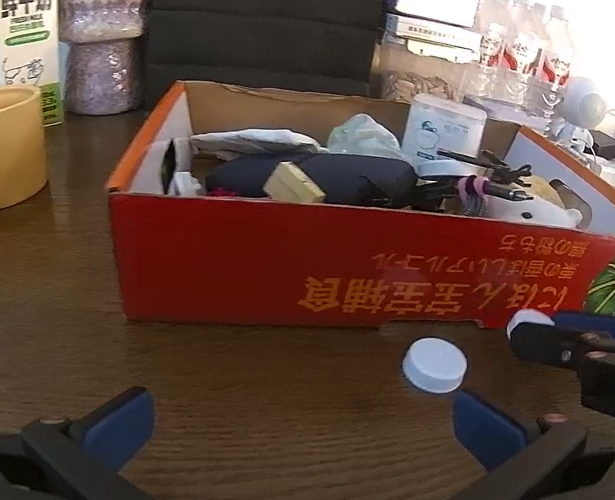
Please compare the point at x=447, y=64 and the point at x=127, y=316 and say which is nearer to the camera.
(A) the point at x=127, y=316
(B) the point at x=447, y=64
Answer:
(A)
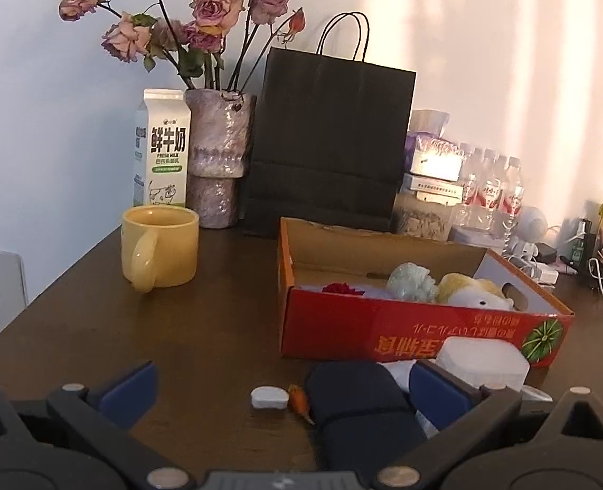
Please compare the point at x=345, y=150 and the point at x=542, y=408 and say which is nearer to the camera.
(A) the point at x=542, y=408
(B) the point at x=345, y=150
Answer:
(A)
